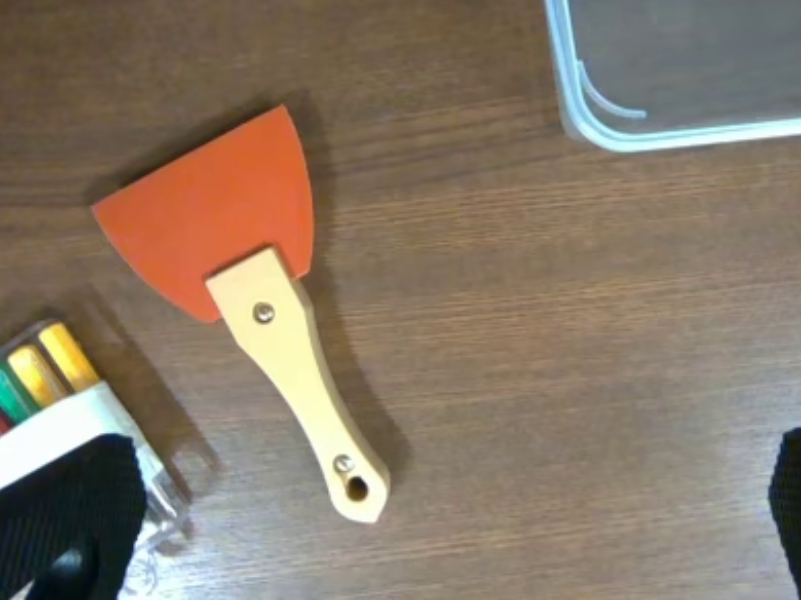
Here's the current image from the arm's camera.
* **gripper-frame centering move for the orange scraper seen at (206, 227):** left: 4.4 inches, down: 2.2 inches
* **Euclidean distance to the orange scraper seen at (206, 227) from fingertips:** 9.0 inches
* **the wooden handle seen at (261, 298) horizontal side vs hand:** left
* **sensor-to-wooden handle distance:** 11.4 inches
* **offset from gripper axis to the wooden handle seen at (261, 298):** left: 3.4 inches, down: 3.2 inches
